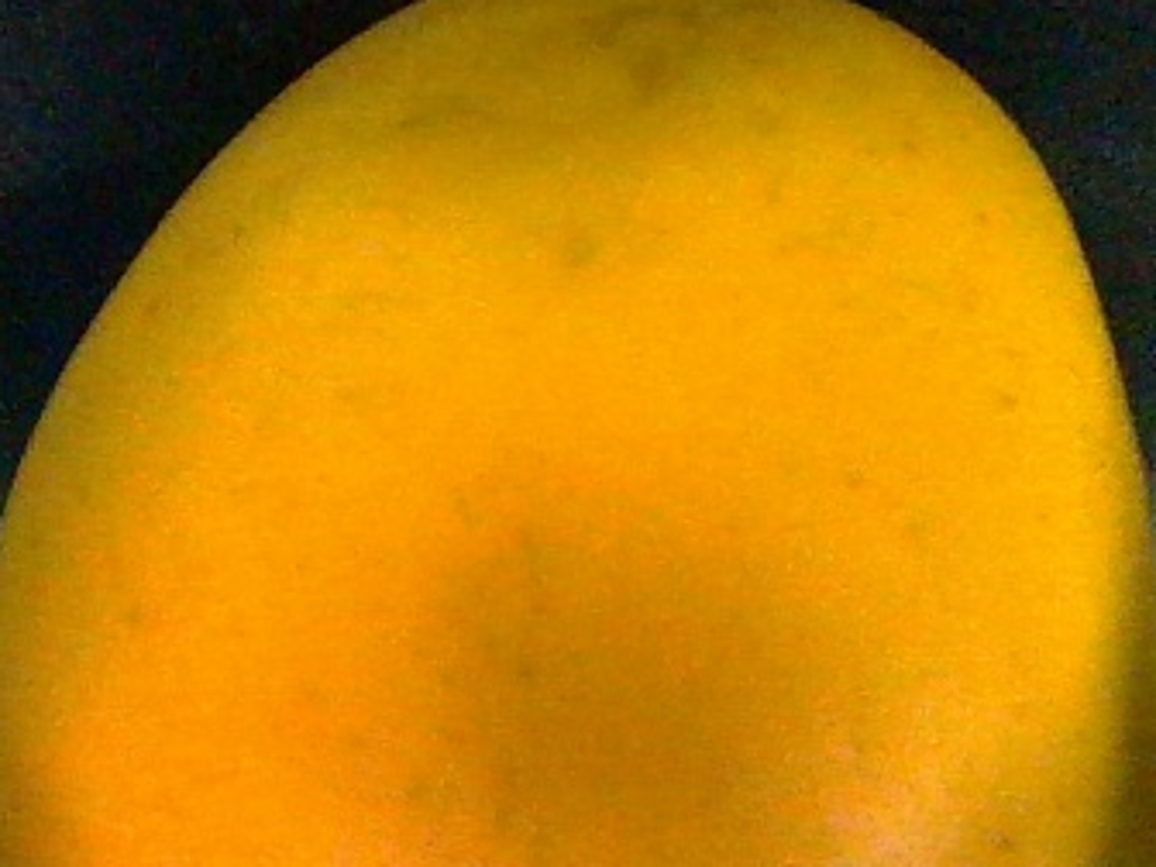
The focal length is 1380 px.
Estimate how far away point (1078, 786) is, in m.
0.062
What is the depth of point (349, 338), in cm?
6.6
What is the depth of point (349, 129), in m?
0.071
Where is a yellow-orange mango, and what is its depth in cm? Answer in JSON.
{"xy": [586, 534], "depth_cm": 6.2}
